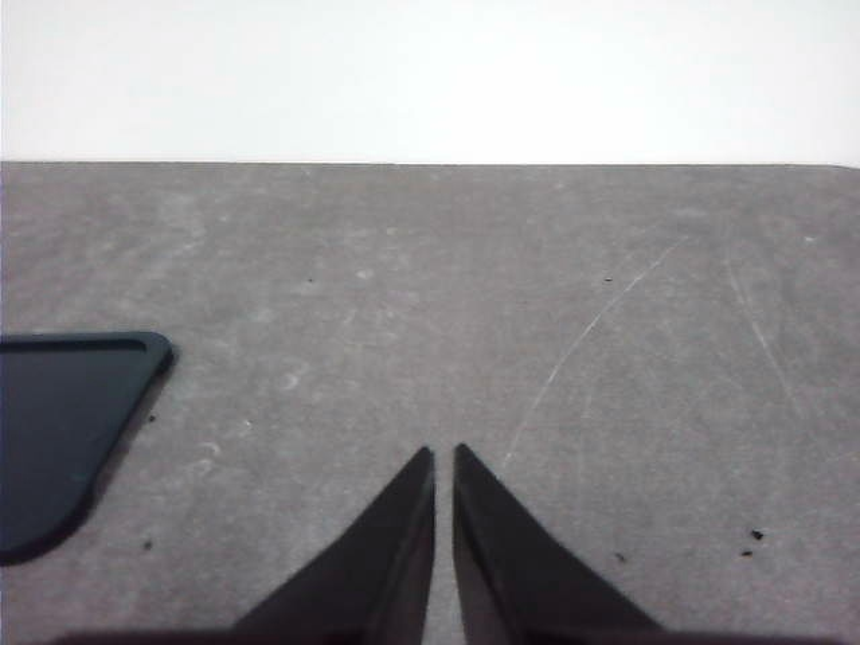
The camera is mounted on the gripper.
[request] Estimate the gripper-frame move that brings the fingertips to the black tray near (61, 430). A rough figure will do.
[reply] 19 centimeters left, 9 centimeters down and 16 centimeters forward
